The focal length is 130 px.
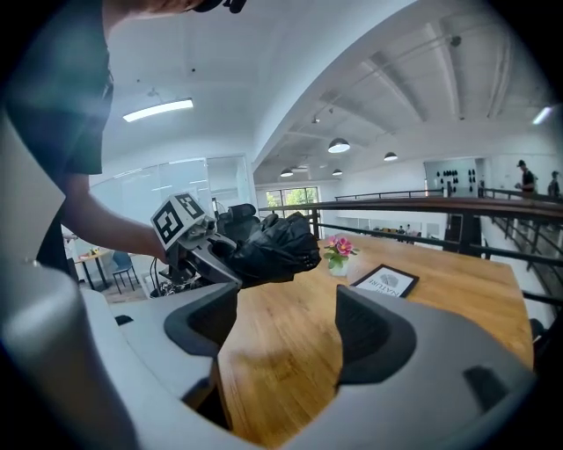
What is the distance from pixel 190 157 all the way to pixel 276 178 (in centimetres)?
377.2

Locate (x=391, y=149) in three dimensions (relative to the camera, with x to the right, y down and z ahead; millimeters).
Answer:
(4562, -3097, 4270)

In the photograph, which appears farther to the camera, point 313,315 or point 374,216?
point 374,216

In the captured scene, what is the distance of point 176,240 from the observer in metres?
0.17

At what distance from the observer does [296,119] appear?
5.008 feet

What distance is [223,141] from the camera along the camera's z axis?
274.3cm

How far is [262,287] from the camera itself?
455 mm

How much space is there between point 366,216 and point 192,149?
7116mm

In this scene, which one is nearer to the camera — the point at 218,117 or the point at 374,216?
the point at 218,117

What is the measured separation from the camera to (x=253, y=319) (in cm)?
31.1

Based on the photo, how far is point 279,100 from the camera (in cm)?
146.7

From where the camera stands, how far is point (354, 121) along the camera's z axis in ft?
11.23

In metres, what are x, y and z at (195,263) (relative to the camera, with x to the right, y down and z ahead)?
(-0.138, 0.064, 0.184)

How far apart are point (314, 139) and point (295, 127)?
1.13 metres

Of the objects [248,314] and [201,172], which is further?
[201,172]

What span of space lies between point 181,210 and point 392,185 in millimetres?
6987

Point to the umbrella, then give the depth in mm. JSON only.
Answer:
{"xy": [268, 249], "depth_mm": 175}

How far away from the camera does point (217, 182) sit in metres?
3.19
